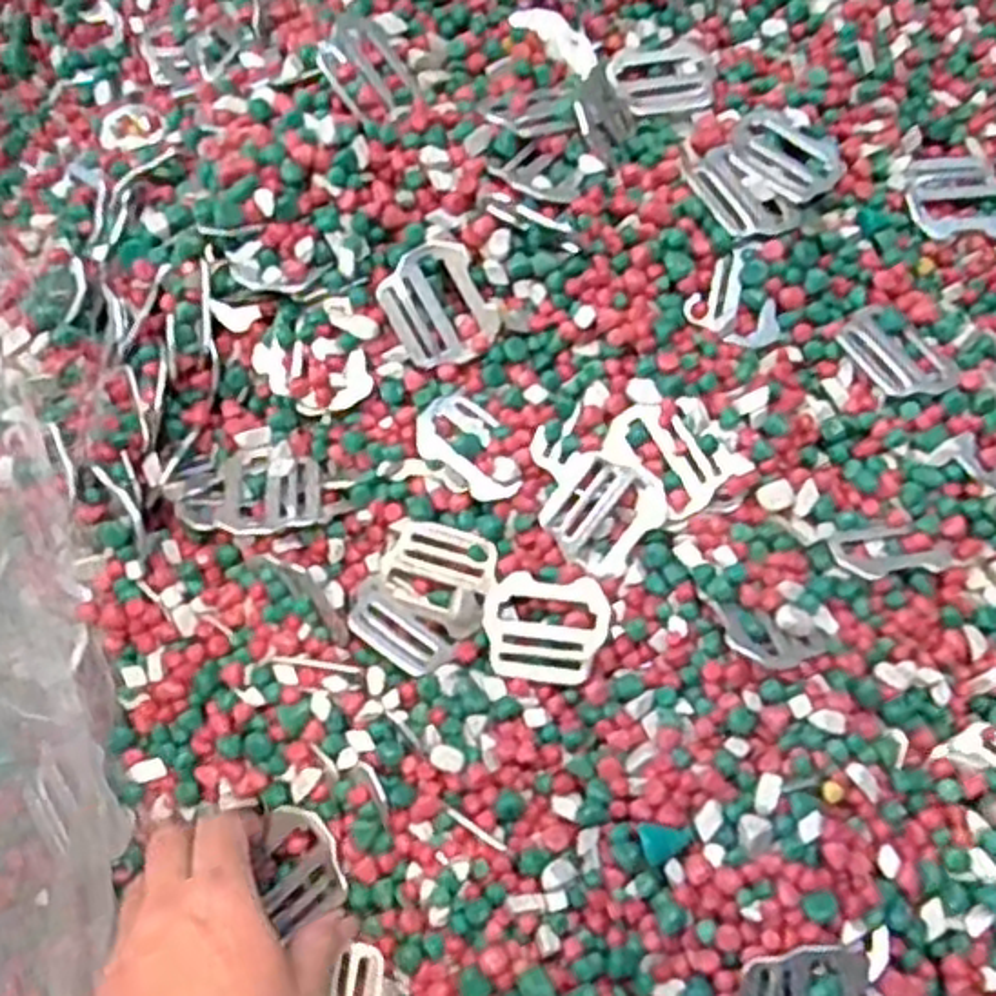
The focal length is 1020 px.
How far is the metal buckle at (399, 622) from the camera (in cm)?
48.1
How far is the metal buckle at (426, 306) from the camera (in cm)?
49.0
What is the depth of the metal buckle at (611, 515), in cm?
47.9
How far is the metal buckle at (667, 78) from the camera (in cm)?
55.0
